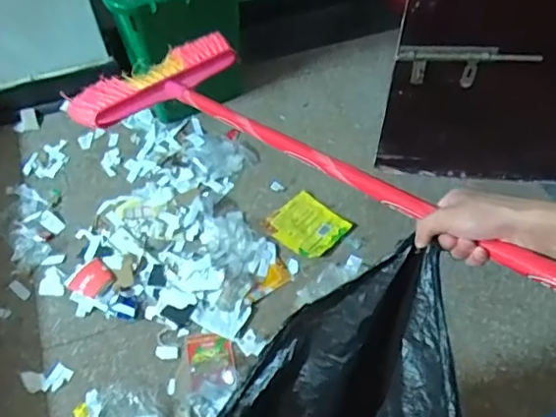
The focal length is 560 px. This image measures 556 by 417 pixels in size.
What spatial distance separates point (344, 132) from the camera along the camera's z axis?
6.285 ft

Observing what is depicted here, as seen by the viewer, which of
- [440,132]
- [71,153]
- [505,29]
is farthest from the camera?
[71,153]

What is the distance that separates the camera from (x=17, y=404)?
4.629ft

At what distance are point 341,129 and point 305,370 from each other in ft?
4.30

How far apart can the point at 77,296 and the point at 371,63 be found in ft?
4.07

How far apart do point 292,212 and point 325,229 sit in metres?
0.11

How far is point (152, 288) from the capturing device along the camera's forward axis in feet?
5.05

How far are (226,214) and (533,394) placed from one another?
94.0 centimetres

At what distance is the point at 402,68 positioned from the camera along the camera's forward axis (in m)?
1.41

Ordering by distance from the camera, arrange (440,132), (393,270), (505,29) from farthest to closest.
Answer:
(440,132)
(505,29)
(393,270)

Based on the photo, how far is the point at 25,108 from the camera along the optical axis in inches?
75.55

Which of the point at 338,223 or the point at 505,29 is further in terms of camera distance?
the point at 338,223

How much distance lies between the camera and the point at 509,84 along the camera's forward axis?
143.3 centimetres

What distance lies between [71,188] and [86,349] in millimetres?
529

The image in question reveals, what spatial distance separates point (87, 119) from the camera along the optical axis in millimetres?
914

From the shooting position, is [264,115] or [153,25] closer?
[153,25]

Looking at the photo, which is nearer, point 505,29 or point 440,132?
point 505,29

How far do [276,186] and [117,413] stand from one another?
780 millimetres

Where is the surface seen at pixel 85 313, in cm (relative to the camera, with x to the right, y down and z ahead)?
(-51.9, 28.3, 152.5)

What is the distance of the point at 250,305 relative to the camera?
1521mm

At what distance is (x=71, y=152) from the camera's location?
1826mm

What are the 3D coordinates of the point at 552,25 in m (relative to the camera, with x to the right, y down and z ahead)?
(0.616, -0.411, 1.264)

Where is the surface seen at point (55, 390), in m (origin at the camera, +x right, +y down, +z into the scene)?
(-0.561, 0.460, 1.422)
